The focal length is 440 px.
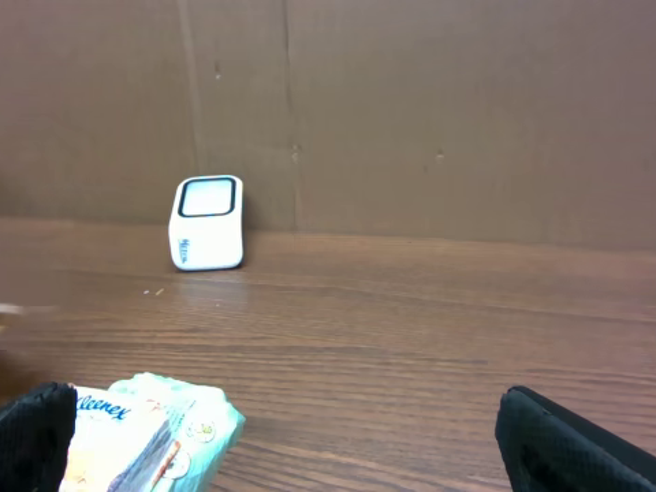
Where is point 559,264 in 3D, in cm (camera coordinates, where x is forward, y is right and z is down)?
(55.5, 27.5, 2.2)

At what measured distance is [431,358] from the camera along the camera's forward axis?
396mm

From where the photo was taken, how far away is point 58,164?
2.273 ft

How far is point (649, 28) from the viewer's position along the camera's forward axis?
48.9 cm

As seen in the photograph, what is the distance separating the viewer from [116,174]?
67.8cm

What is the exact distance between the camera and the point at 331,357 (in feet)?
1.301

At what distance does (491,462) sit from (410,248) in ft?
1.085

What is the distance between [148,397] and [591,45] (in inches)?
22.02

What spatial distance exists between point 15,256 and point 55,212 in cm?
16.3

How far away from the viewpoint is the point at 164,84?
0.604 meters

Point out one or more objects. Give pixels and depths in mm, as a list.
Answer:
- tissue pack [149, 431]: 162 mm
- scanner [208, 223]: 530 mm

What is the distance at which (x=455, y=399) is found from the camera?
13.87 inches

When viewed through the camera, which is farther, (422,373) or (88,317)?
(88,317)

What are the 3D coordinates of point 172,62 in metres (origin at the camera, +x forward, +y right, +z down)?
(0.589, -0.214, -0.253)

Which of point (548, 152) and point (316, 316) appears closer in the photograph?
point (316, 316)

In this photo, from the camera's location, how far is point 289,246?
610 mm

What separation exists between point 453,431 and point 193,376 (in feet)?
0.691

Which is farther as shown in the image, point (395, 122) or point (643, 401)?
point (395, 122)
